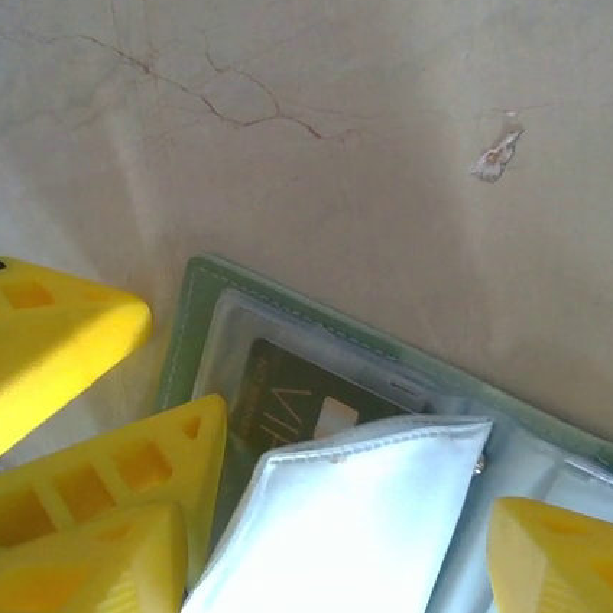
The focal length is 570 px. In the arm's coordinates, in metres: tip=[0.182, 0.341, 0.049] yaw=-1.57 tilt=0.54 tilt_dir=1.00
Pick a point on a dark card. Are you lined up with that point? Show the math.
Dark card: at (289, 401)
Going straight down, the gripper lands at: (336, 528)
Gap right in the picture ≈ -0.031 m
Gap up in the picture ≈ 0.006 m
Picture right, in the arm's axes = (cos(yaw), sin(yaw)) = (cos(-1.57), sin(-1.57)) = (0.001, -1.000)
Picture up, in the arm's axes = (-sin(yaw), cos(yaw)) = (1.000, 0.001)
Move = gap right · picture right + gap up · picture up = -0.031 · (0.001, -1.000) + 0.006 · (1.000, 0.001) = (0.006, 0.031) m
Goal = tip + move = (0.182, 0.341) + (0.006, 0.031) = (0.188, 0.372) m
Length of the move = √(0.006² + 0.031²) = 0.032 m
Lined up (within 0.02 m)? 0.032 ≥ 0.02, so no
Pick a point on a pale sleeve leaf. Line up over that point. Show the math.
Pale sleeve leaf: at (333, 545)
Going straight down, the gripper lands at: (336, 528)
Gap right in the picture ≈ -0.002 m
Gap up in the picture ≈ -0.006 m
Picture right, in the arm's axes = (cos(yaw), sin(yaw)) = (cos(-1.57), sin(-1.57)) = (0.001, -1.000)
Picture up, in the arm's axes = (-sin(yaw), cos(yaw)) = (1.000, 0.001)
Move = gap right · picture right + gap up · picture up = -0.002 · (0.001, -1.000) + (-0.006) · (1.000, 0.001) = (-0.006, 0.002) m
Goal = tip + move = (0.182, 0.341) + (-0.006, 0.002) = (0.176, 0.343) m
Length of the move = √((-0.006)² + 0.002²) = 0.006 m
Lined up already (within 0.02 m)? 0.006 < 0.02, so yes
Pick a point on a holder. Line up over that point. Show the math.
Holder: at (185, 328)
Going straight down, the gripper lands at: (336, 528)
Gap right in the picture ≈ -0.063 m
Gap up in the picture ≈ 0.021 m
Picture right, in the arm's axes = (cos(yaw), sin(yaw)) = (cos(-1.57), sin(-1.57)) = (0.001, -1.000)
Picture up, in the arm's axes = (-sin(yaw), cos(yaw)) = (1.000, 0.001)
Move = gap right · picture right + gap up · picture up = -0.063 · (0.001, -1.000) + 0.021 · (1.000, 0.001) = (0.021, 0.063) m
Goal = tip + move = (0.182, 0.341) + (0.021, 0.063) = (0.203, 0.404) m
Length of the move = √(0.021² + 0.063²) = 0.066 m
Lined up already (within 0.02 m)? 0.066 ≥ 0.02, so no
